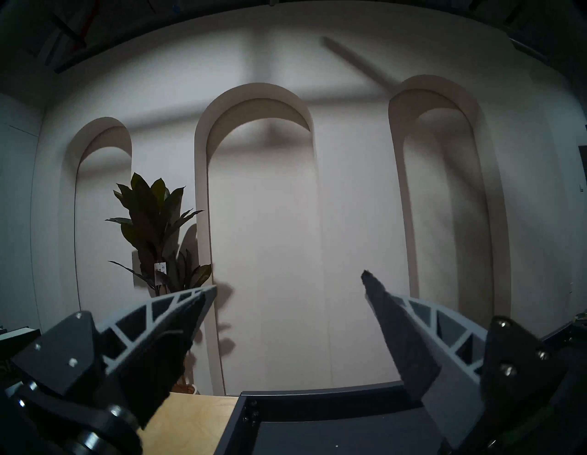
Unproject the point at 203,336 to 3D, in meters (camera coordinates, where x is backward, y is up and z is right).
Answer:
(-1.353, -0.681, -0.553)

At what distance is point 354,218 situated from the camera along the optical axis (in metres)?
1.346

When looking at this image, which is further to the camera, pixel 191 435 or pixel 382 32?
pixel 382 32

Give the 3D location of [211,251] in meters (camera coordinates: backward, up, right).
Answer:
(-1.576, -0.161, -0.567)

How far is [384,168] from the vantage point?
1.354 m

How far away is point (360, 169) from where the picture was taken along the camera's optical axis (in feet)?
4.468

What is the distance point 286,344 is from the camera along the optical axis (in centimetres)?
150.7

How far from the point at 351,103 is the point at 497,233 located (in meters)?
1.382

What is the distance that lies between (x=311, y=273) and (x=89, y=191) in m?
1.946

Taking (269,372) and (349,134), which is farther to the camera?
(269,372)

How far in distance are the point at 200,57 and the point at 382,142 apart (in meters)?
1.450

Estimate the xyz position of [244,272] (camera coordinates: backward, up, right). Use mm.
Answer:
(-1555, -308, -323)

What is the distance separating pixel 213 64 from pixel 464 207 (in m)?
2.103

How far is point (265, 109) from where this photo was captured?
1.617 metres

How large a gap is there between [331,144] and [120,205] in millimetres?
1652

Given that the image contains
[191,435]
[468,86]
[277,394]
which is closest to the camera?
[277,394]

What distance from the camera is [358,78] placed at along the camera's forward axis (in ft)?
4.596

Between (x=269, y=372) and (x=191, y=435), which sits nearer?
(x=191, y=435)

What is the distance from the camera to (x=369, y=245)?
133.0 centimetres

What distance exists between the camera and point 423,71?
4.535ft

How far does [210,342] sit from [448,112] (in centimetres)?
243.0

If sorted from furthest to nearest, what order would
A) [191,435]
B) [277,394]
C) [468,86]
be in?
[468,86] → [191,435] → [277,394]

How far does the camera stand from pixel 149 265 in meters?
1.175
